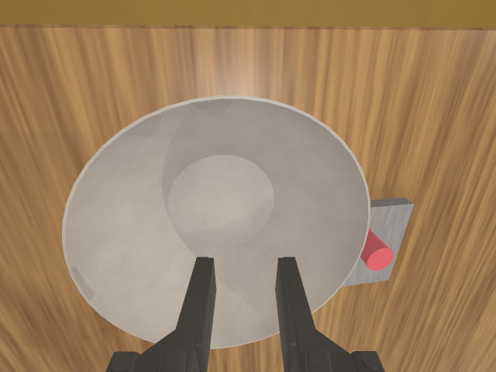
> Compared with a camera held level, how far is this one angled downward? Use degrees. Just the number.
62
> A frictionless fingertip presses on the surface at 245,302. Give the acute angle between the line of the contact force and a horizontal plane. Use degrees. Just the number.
38
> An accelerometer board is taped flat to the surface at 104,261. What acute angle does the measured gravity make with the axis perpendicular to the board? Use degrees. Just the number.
55
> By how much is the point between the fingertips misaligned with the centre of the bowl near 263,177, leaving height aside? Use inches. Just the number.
0.6
